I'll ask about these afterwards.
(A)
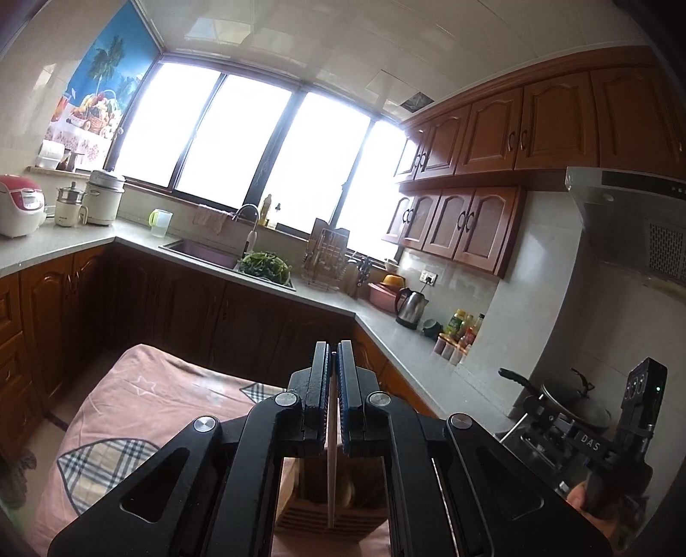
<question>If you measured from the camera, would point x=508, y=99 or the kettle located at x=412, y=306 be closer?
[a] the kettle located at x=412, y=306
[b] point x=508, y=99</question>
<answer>b</answer>
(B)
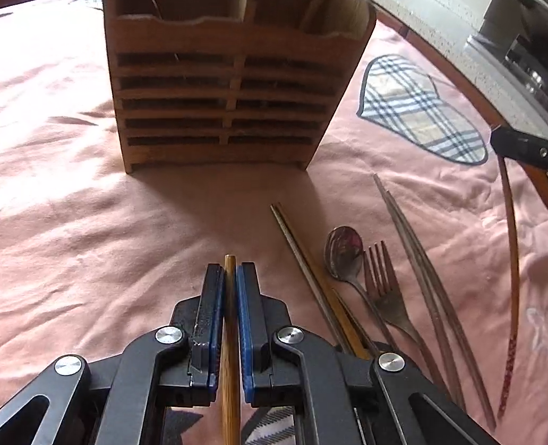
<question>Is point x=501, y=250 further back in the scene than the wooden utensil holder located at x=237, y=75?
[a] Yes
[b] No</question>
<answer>a</answer>
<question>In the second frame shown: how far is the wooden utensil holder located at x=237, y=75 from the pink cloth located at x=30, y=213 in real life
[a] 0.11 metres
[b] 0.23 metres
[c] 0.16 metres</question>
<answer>c</answer>
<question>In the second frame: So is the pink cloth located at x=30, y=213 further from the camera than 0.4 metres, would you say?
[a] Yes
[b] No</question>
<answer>b</answer>
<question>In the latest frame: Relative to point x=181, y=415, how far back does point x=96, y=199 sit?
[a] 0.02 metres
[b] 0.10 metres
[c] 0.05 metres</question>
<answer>c</answer>
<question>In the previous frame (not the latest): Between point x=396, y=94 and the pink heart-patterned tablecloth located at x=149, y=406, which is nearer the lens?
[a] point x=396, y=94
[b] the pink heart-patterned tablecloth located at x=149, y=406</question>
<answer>b</answer>
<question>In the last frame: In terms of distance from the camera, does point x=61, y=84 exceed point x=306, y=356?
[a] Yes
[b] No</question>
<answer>a</answer>
